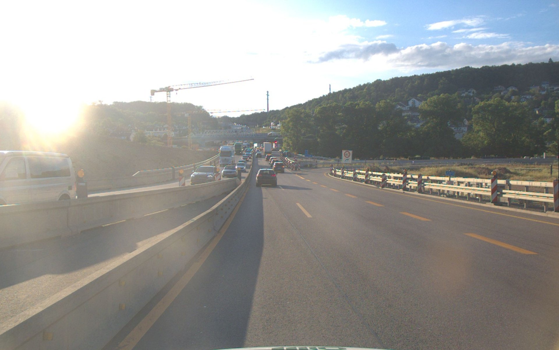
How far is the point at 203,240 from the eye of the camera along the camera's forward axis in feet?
31.0

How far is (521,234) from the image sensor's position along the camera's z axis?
38.5ft

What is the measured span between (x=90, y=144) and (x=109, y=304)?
5188cm

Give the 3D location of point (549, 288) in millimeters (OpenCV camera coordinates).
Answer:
(3525, 1474, 6241)

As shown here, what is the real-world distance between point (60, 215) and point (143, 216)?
489cm

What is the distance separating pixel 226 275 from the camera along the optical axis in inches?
279

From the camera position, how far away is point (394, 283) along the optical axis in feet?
21.7

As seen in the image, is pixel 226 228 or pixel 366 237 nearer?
pixel 366 237

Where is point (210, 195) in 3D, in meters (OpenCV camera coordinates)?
(-3.92, 1.17, 24.92)

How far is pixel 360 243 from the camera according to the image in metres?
10.3

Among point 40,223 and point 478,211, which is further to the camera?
point 478,211

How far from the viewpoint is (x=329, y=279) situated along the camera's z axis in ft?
22.6

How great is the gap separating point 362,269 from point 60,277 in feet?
15.0

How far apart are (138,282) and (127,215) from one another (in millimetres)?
9615

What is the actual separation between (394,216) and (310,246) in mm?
7018

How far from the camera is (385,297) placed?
5837mm

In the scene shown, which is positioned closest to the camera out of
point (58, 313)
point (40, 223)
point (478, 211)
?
point (58, 313)

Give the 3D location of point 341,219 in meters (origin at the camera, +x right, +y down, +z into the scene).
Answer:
(1.85, 1.46, 15.32)

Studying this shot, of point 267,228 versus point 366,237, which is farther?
point 267,228

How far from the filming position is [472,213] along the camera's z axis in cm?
1761

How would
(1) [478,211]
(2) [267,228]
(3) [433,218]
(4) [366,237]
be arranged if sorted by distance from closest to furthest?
(4) [366,237], (2) [267,228], (3) [433,218], (1) [478,211]

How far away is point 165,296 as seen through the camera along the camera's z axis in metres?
5.79

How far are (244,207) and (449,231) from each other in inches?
368
